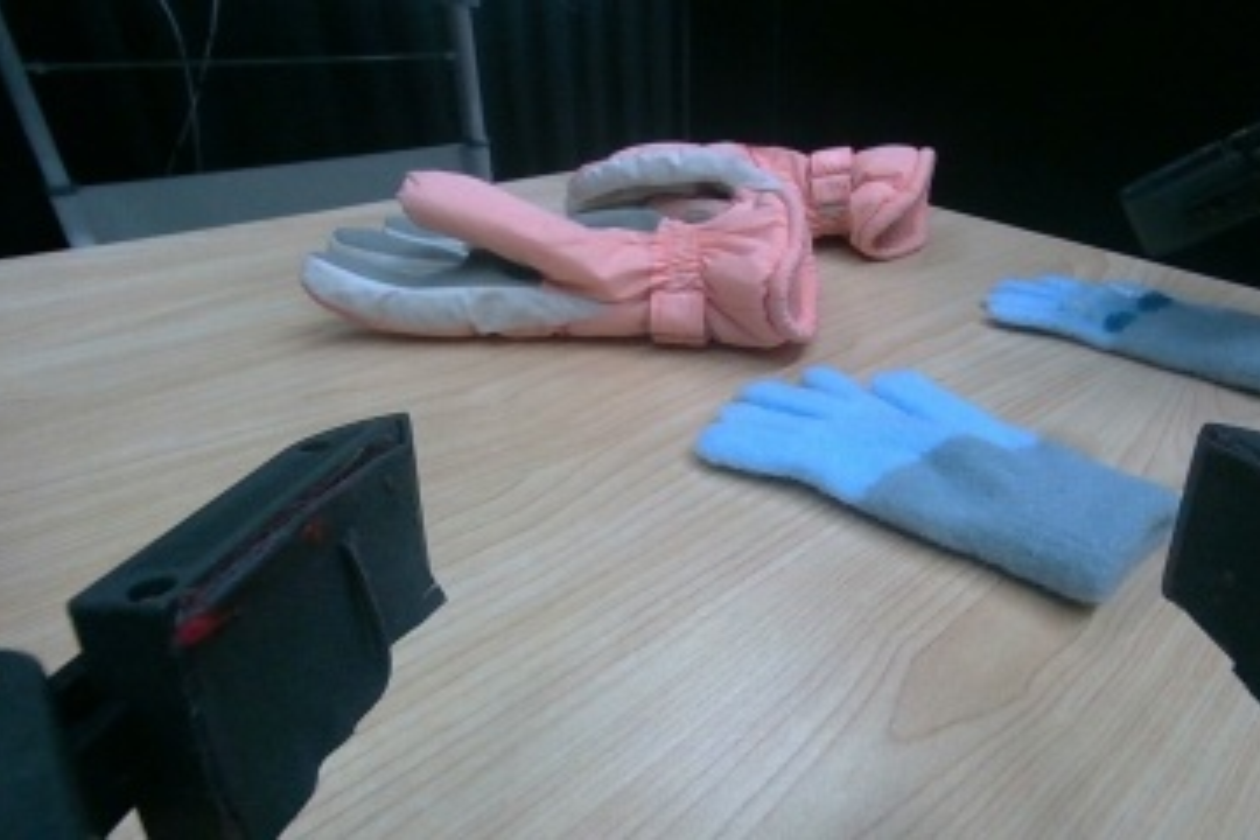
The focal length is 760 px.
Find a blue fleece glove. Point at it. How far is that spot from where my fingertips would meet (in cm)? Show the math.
Where the fingertips would meet: at (789, 471), depth ≈ 11.4 cm
Blue fleece glove: at (887, 446), depth ≈ 23.1 cm
Ahead = object depth − fingertip depth = 23.1 − 11.4 = 11.7 cm
Right of the fingertips ≈ 4.0 cm
Down from the fingertips ≈ 0.0 cm
Straight-line distance = √(ahead² + right² + down²) = √(11.7² + 4.0² + 0.0²) = 12.4 cm
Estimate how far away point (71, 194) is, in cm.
127.5
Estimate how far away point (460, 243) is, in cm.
32.1
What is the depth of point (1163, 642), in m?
0.179
